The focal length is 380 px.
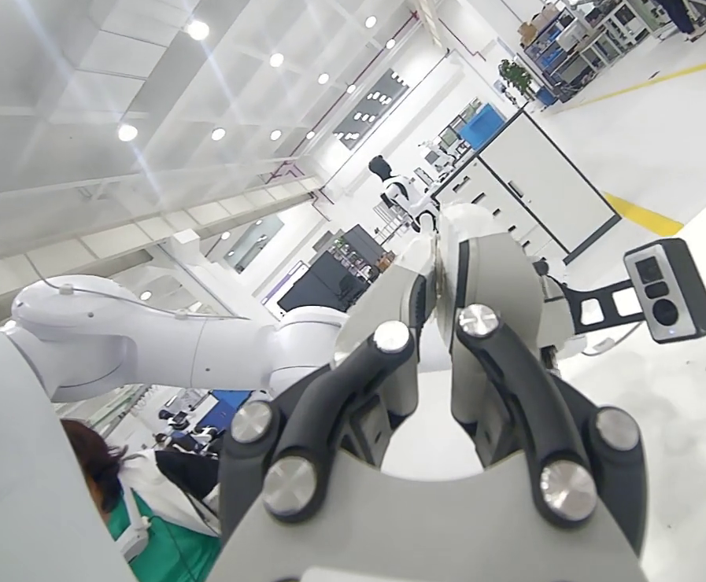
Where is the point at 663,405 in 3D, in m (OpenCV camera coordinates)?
(0.312, 0.121, 0.344)

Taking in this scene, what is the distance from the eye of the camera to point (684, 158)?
1.971 metres

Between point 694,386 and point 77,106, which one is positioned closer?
point 694,386

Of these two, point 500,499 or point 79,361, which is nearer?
point 500,499

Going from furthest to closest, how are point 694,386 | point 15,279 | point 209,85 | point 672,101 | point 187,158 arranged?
1. point 187,158
2. point 209,85
3. point 15,279
4. point 672,101
5. point 694,386

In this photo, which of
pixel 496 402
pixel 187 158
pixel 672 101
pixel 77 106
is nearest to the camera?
pixel 496 402

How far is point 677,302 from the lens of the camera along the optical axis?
0.214 meters

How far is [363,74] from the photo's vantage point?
5885 millimetres

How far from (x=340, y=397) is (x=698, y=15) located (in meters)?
5.843

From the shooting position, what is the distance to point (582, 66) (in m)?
5.077

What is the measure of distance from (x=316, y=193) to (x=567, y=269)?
4697mm

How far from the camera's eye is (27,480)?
31.7 cm

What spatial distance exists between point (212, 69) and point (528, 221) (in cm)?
374.4

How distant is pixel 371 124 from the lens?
20.062 ft

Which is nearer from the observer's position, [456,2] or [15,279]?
[15,279]

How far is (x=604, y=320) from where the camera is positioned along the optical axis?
0.921 feet

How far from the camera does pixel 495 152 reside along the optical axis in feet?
6.967

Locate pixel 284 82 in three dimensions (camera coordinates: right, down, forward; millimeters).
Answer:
(-971, -2883, 5059)

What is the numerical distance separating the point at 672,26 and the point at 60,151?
23.744 ft

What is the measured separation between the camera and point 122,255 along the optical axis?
15.648 ft

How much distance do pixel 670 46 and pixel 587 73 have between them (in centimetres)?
168.2

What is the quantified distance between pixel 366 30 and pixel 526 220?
4.767 metres

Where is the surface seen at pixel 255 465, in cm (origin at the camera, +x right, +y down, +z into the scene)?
(-1.7, 3.1, 7.4)
